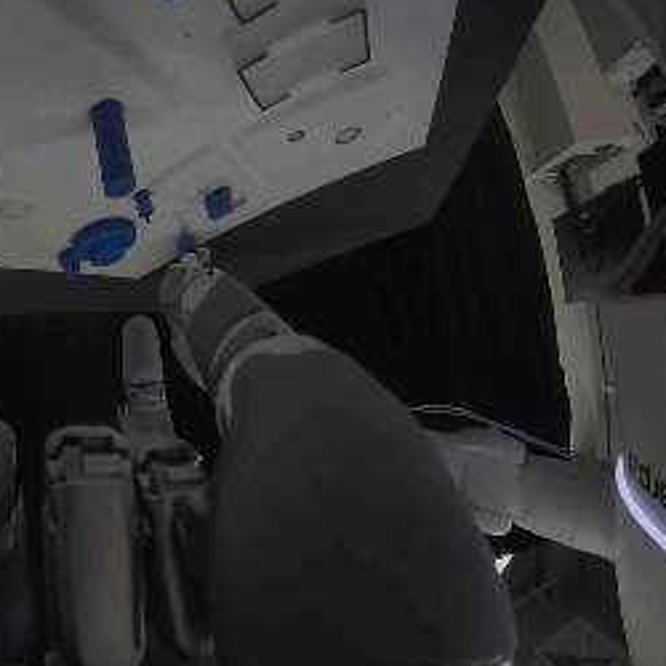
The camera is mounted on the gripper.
Q1. Compare point (17, 137) with point (459, 78): which one is closer to the camera? Tell me briefly.
A1. The closer one is point (17, 137).

Q2. Say the depth of point (86, 211). Tell me briefly.
A2. Maybe 23.7cm.

Q3. how far away is point (416, 238) from the camera in this shot
Tell me briefly.
A3. I'd say 130.5cm.

Q4. How far off is point (307, 179) from point (17, 137)? Tell me briefly.
A4. It's about 27.9cm.

Q5. Depth-wise, which is further back, point (307, 179) or point (81, 9)? Tell me briefly.
A5. Point (307, 179), I'd say.

Q6. Camera distance of point (195, 86)? Tell me briefly.
A6. About 18.3cm.

Q7. How much distance lies between point (459, 78) and point (416, 238), point to point? Tell me briefly.
A7. Just about 105.1cm.

